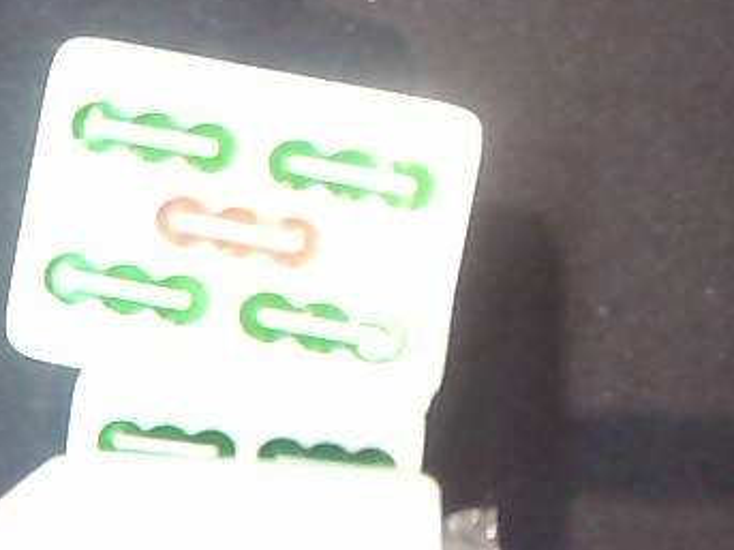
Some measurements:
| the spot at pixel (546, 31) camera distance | 0.141m |
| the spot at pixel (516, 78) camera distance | 0.141m |
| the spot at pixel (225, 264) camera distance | 0.100m |
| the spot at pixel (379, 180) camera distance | 0.100m |
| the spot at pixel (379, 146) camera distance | 0.099m |
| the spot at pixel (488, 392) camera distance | 0.146m |
